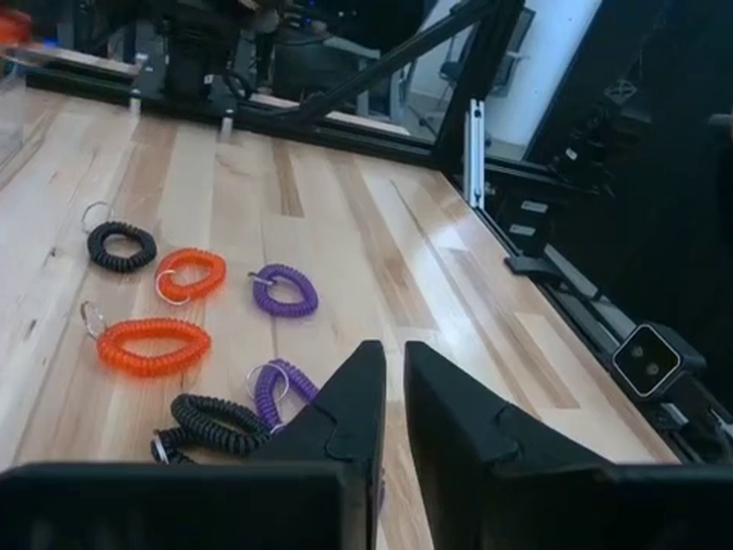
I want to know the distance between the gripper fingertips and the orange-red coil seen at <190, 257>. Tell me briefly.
About 28.8cm from the orange-red coil seen at <190, 257>.
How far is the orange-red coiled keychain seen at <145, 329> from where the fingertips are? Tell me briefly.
Approximately 22.4cm.
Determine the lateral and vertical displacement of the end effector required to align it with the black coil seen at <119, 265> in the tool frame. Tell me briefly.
It's 16.7cm left and 4.9cm down.
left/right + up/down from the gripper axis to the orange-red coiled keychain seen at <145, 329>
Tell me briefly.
Go 13.2cm left and 7.1cm down.
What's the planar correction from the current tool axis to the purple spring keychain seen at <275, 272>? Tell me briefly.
Go 6.8cm left and 6.7cm down.
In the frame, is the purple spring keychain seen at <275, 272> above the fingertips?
Yes.
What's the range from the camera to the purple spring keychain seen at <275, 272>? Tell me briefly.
Close to 37.4cm.
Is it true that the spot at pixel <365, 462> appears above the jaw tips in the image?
No.
